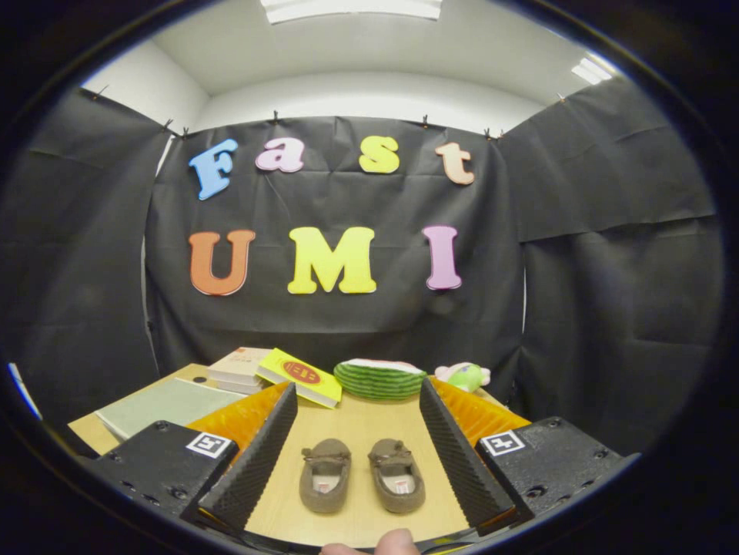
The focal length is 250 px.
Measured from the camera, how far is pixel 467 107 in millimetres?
1035

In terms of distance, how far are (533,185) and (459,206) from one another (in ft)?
1.27

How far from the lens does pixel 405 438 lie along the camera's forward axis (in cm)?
45.9

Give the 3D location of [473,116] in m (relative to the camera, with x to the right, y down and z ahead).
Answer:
(0.626, -1.075, 1.037)

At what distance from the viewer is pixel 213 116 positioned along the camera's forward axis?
3.101ft

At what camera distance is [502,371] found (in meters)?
0.94

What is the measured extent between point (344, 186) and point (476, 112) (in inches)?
40.56

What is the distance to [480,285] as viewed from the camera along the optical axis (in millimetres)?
982

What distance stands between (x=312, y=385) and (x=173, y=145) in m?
1.51

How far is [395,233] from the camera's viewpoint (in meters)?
0.98

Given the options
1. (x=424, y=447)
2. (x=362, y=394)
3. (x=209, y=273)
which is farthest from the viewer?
(x=209, y=273)

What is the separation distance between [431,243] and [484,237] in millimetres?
255

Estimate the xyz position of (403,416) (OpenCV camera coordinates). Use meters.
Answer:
(0.100, 0.438, 0.577)

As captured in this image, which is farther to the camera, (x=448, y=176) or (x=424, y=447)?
(x=448, y=176)

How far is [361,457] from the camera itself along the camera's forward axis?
0.39 meters

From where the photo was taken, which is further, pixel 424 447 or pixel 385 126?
pixel 385 126

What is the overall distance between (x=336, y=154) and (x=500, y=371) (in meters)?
1.34

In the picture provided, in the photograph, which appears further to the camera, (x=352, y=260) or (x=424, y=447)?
(x=352, y=260)

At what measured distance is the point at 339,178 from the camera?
968mm

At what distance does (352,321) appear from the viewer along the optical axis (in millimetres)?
953

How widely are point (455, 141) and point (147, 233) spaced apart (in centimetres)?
159.8

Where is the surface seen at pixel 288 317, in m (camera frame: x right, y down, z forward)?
(-0.319, 0.183, 0.932)

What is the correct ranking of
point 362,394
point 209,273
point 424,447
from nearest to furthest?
1. point 424,447
2. point 362,394
3. point 209,273
